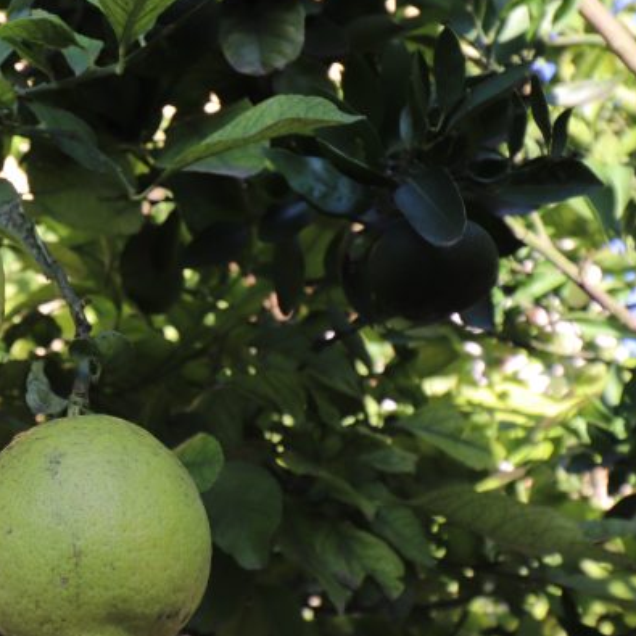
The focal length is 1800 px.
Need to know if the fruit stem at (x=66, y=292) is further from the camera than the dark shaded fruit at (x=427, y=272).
No
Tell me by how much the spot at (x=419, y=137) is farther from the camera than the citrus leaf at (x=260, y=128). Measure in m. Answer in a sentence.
The depth of the spot at (x=419, y=137) exceeds that of the citrus leaf at (x=260, y=128) by 0.187 m.
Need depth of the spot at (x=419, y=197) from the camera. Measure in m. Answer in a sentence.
The spot at (x=419, y=197) appears at a camera distance of 0.872 m.
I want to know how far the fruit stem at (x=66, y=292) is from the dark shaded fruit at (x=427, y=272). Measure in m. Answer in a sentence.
A string stretched from the fruit stem at (x=66, y=292) to the dark shaded fruit at (x=427, y=272) would measure 0.244 m.
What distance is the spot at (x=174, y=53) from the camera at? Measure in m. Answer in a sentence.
The distance between the lens and the spot at (x=174, y=53) is 0.923 m.
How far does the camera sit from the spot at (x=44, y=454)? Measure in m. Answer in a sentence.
From the viewpoint of this photo, the spot at (x=44, y=454) is 0.714 m away.
